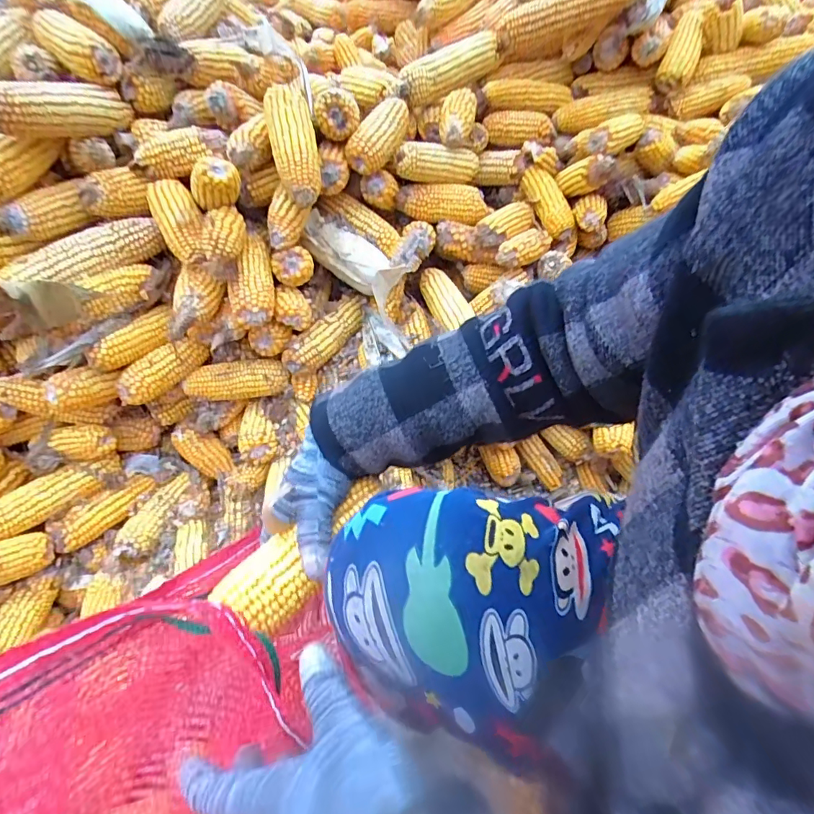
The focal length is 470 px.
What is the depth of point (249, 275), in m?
0.580
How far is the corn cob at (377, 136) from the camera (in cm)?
66.2
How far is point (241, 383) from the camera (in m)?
0.647
